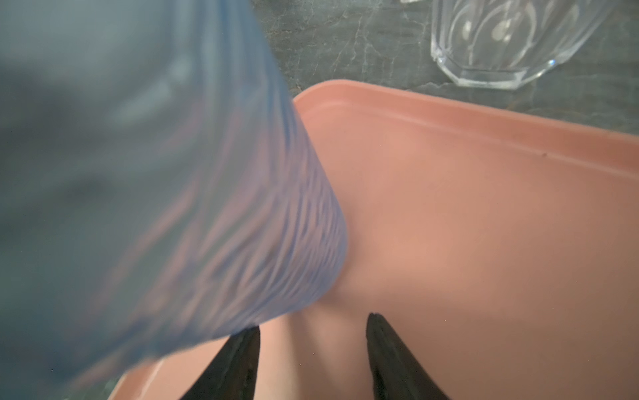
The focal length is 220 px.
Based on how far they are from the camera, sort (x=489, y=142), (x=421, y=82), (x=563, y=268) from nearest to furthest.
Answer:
(x=563, y=268)
(x=489, y=142)
(x=421, y=82)

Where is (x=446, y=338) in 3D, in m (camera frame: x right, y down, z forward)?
(0.054, 0.053, 0.091)

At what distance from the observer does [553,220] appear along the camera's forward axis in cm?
9.1

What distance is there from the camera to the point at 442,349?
9.0 centimetres

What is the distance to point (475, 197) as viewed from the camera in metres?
0.103

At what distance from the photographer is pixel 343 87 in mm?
139

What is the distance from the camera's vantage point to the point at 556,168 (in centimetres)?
9.6

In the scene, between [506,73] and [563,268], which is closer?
[563,268]

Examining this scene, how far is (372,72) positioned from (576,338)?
6.06 inches

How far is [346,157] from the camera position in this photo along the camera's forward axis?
0.132m

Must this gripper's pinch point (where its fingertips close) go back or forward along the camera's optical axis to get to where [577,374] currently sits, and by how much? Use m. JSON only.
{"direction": "back", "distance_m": 0.018}

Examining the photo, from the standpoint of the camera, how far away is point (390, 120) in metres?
0.130

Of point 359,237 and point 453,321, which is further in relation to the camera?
point 359,237

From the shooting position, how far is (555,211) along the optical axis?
9.2 cm

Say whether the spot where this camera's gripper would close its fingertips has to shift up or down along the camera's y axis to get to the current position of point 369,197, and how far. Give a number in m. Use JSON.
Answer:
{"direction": "up", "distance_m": 0.051}

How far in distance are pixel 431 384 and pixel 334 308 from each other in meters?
0.053

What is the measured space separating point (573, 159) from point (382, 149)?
0.079 meters

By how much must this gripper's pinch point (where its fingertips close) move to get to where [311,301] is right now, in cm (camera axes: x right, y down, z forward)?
(0.0, -0.3, 1.5)

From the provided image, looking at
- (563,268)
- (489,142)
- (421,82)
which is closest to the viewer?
(563,268)

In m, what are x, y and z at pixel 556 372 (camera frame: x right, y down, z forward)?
(0.085, 0.057, 0.078)

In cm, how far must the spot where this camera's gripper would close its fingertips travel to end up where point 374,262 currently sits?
4.0

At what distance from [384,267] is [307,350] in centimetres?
5.2

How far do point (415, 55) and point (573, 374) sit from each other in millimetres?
159

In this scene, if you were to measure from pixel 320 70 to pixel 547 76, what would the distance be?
13.0 cm

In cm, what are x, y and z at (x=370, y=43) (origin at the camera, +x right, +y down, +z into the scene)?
(4.2, -10.4, 16.0)

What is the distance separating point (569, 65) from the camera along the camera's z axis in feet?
0.362

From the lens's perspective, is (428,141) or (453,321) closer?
(453,321)
